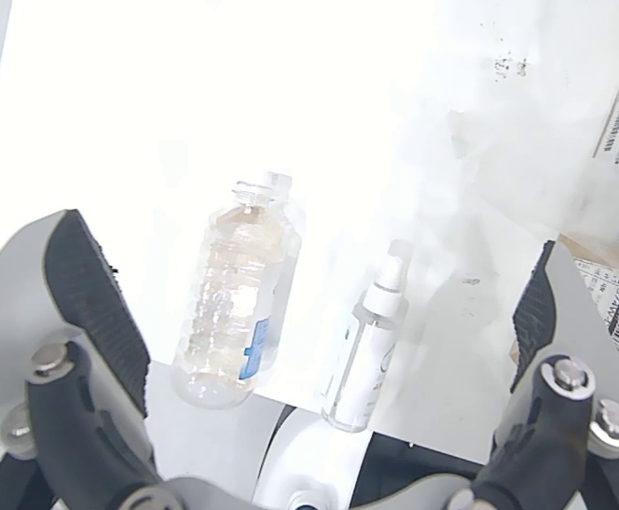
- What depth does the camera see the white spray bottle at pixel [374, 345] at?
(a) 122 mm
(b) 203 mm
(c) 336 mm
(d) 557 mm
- c
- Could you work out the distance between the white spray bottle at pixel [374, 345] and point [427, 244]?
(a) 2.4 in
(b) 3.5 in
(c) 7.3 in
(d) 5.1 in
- b
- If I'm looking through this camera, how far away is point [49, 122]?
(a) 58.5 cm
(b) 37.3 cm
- b
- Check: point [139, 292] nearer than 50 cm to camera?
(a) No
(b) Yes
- b
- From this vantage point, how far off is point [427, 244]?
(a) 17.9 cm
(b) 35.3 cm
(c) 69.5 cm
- b
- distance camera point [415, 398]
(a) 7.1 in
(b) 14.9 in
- b
